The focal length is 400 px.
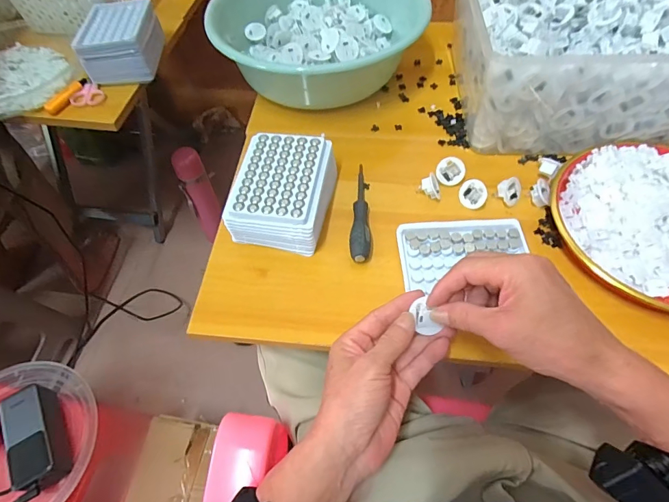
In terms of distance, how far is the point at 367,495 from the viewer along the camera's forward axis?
1.082 ft

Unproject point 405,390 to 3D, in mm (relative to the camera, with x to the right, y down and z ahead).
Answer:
(61, 121, 342)

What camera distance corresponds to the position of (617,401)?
0.264 metres

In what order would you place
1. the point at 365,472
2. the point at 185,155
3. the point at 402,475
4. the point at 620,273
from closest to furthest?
the point at 365,472
the point at 402,475
the point at 620,273
the point at 185,155

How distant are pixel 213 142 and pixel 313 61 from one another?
0.693 metres

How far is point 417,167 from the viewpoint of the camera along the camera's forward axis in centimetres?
50.0

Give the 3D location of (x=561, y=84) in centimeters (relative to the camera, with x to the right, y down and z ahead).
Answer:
(22.9, -16.8, 41.4)

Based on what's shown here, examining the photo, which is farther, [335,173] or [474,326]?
[335,173]

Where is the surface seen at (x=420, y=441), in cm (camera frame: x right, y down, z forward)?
(7.6, 17.0, 35.1)

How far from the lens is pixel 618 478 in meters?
0.270

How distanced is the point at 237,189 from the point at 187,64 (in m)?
0.850

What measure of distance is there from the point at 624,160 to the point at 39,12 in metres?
0.830

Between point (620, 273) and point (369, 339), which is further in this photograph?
point (620, 273)

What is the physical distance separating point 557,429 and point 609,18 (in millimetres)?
458

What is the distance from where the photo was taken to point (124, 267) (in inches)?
37.69

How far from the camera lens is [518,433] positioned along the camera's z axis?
40.2cm

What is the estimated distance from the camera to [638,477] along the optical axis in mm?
265

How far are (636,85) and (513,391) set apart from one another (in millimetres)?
347

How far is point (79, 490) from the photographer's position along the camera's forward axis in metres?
0.518

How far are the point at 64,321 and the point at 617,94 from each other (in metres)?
0.993

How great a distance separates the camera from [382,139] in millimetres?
522

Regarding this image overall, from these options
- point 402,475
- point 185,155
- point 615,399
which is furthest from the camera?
point 185,155
